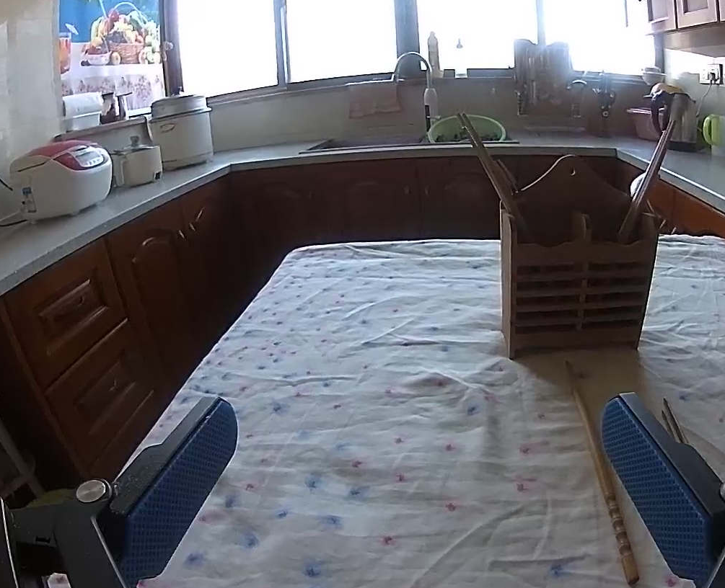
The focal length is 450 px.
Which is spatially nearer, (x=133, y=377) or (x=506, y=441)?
(x=506, y=441)

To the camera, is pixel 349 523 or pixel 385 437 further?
pixel 385 437

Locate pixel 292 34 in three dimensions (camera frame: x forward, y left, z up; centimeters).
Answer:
(205.0, 40.5, 135.7)

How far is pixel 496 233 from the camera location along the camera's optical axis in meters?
1.53

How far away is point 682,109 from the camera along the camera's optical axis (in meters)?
1.22

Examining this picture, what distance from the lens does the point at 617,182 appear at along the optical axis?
4.290ft

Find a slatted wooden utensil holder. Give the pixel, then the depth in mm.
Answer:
[578, 292], 378 mm

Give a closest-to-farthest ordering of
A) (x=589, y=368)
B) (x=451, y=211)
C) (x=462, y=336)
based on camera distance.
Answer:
(x=589, y=368) → (x=462, y=336) → (x=451, y=211)

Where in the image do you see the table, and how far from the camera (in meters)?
[365, 375], 0.416 meters

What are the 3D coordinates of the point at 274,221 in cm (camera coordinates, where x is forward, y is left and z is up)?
(167.0, 34.0, 27.3)

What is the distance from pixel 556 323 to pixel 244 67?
232.2 cm

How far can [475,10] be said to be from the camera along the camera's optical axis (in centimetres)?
181.9

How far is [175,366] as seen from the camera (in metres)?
1.31

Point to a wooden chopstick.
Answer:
(603,472)

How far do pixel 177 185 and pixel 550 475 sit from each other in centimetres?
136.3

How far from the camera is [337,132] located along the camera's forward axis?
201.8 centimetres

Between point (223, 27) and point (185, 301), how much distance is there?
65.37 inches

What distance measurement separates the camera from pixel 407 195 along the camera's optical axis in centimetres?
154.1

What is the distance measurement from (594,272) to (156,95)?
2451 millimetres

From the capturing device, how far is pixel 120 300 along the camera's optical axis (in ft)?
3.49

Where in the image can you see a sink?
(415, 141)
